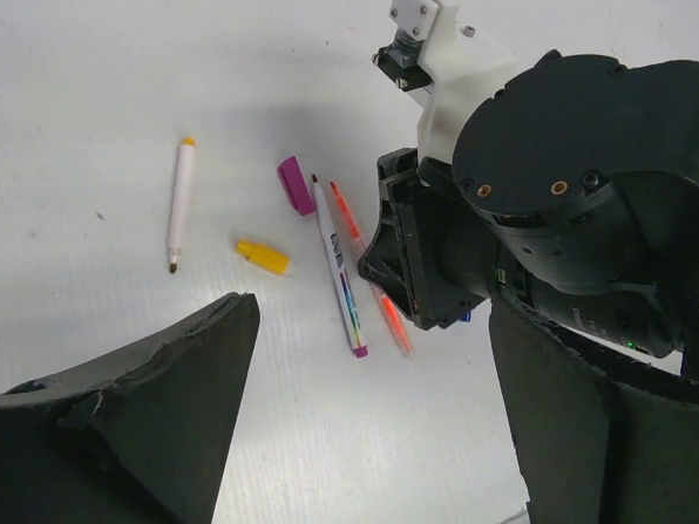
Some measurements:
Operator: Viewed upside down, would the purple cap located at (x=296, y=185) look higher in the photo than the purple pen located at (x=337, y=266)?
Robot: No.
Operator: If you index the photo as a matrix with rows counted from the top, does the purple cap located at (x=296, y=185) sit in an earlier row than the purple pen located at (x=337, y=266)?
Robot: Yes.
